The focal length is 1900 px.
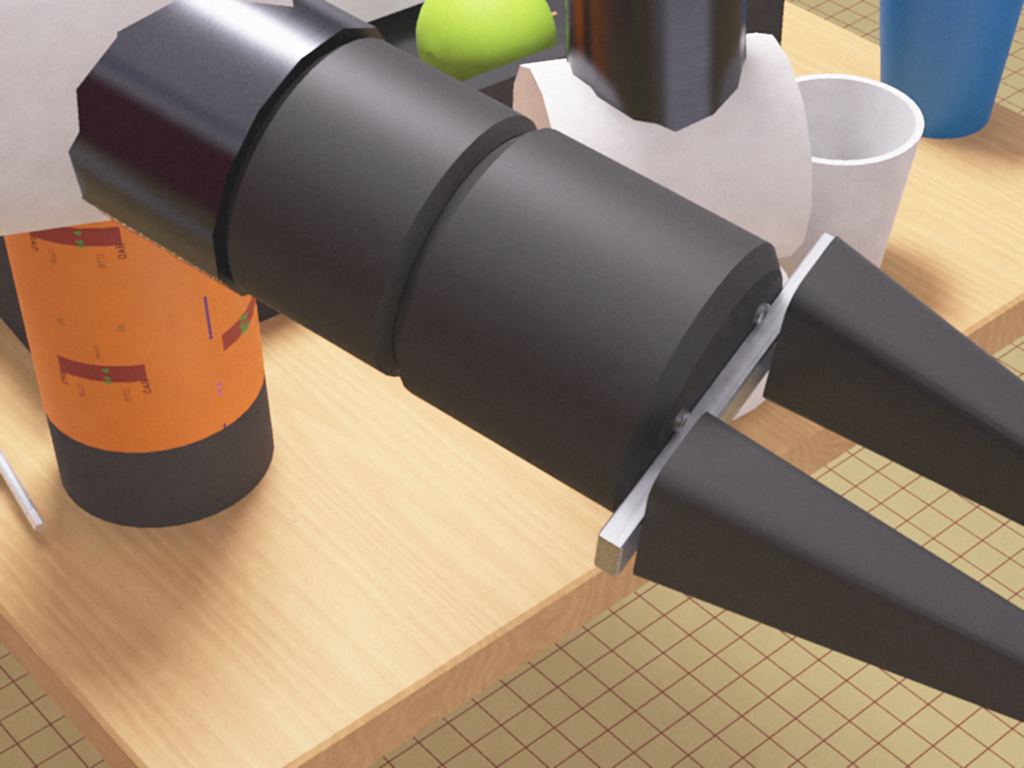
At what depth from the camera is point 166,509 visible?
0.742 metres

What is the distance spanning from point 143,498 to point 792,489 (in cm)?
41.3

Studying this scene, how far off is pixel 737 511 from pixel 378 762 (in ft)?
4.108

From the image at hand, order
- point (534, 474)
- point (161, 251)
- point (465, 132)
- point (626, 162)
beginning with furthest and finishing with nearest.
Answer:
point (534, 474), point (626, 162), point (161, 251), point (465, 132)

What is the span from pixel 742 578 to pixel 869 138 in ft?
1.670

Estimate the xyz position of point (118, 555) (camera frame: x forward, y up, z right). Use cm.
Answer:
(73.6, -6.7, -15.3)

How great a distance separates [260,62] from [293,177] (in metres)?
0.028

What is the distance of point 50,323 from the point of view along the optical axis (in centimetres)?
69.2

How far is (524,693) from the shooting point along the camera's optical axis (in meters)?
1.636

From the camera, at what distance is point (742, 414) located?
0.787m

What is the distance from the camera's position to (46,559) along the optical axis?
73.6 centimetres

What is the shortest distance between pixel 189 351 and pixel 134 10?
29.0 centimetres

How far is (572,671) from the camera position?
165.4cm

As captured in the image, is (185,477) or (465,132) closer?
(465,132)

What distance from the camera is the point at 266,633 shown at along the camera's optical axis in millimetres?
703

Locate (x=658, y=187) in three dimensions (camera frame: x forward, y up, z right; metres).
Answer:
(0.409, 0.042, 0.032)

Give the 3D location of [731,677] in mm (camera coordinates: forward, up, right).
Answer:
(1645, -254, 190)

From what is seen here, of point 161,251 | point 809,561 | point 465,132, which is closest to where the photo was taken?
point 809,561

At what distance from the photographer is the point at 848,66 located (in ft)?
3.314

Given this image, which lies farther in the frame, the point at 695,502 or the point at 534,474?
the point at 534,474

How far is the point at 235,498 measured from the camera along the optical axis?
75.6 cm

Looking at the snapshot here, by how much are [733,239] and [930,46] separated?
1.832 ft
